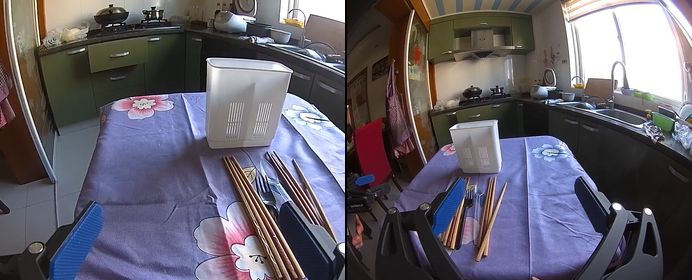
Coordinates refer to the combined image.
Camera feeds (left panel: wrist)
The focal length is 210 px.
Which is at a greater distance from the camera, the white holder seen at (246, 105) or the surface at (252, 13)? the surface at (252, 13)
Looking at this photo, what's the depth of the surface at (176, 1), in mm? 2059 mm
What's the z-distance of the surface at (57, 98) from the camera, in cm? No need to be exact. 159 cm
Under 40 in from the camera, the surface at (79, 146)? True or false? false
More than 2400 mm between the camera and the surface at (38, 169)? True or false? false
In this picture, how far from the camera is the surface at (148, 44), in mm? 1662 mm
